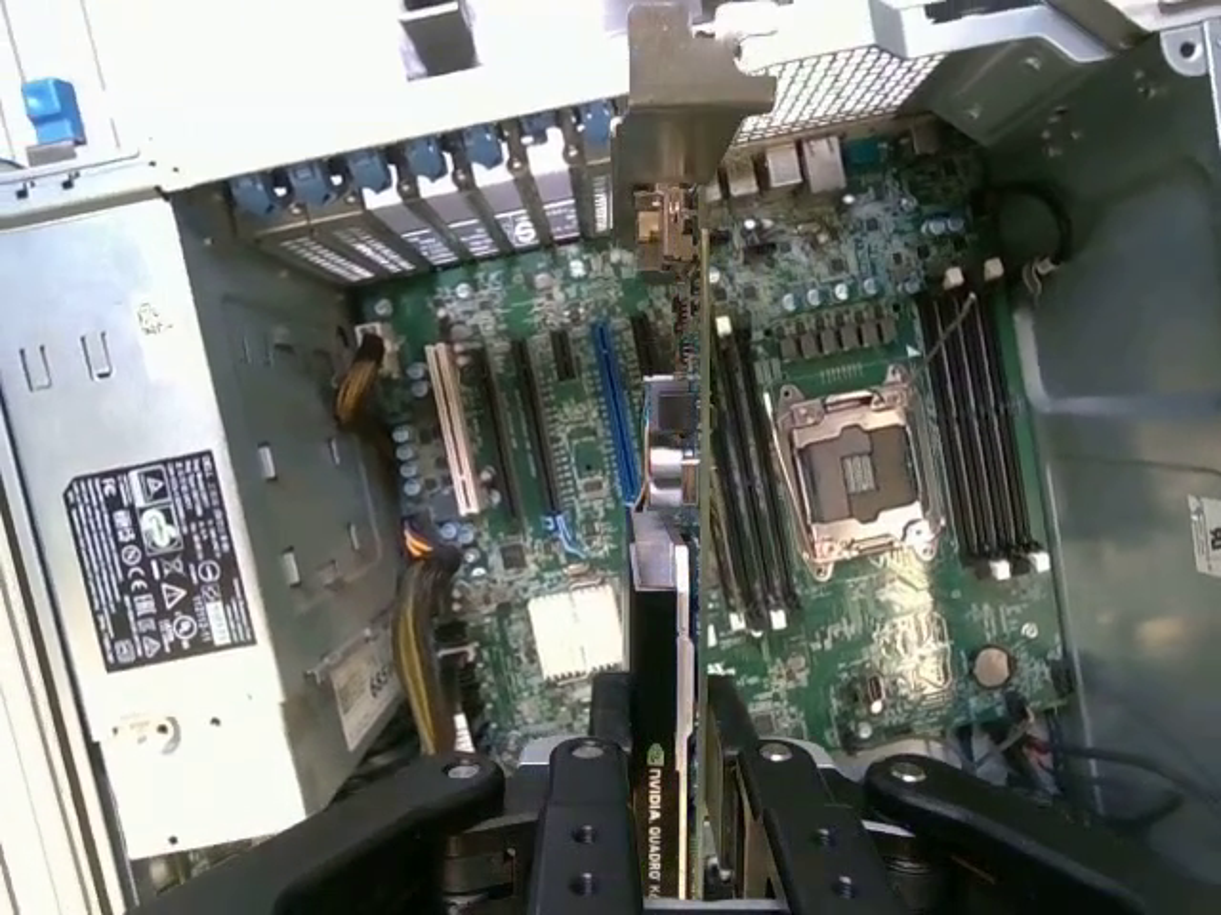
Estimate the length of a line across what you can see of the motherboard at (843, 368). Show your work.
Actual size ≈ 30.1 cm
Opposite edges: (811, 144), (896, 739)
Apparent size = √((896 - 811)² + (739 - 144)²) = 601 px
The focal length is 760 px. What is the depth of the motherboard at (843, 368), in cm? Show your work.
Distance = focal length × actual size / apparent size = 760 × 30.1 / 601 = 38.1 cm
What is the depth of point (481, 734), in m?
0.38
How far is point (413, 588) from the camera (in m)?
0.31
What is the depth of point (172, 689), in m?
0.24
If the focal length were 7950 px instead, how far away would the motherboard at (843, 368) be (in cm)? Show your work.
Distance = focal length × actual size / apparent size = 7950 × 30.1 / 601 = 398.2 cm
